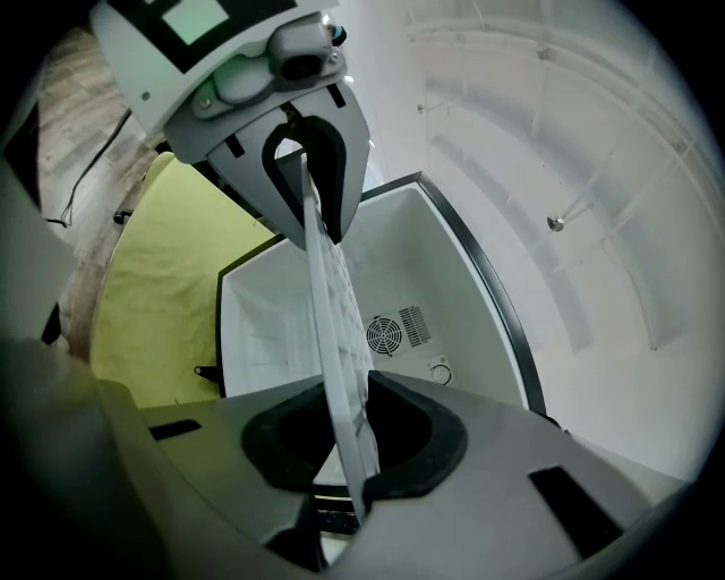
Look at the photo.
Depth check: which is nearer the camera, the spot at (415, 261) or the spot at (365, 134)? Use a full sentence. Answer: Comparing how far the spot at (415, 261) and the spot at (365, 134) are from the camera, the nearer is the spot at (365, 134).
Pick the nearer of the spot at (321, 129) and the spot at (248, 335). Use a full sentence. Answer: Of the spot at (321, 129) and the spot at (248, 335), nearest the camera position is the spot at (321, 129).
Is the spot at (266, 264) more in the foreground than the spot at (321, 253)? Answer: nope
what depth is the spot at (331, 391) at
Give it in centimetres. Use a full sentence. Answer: Measured from the camera, the spot at (331, 391) is 7 centimeters away.
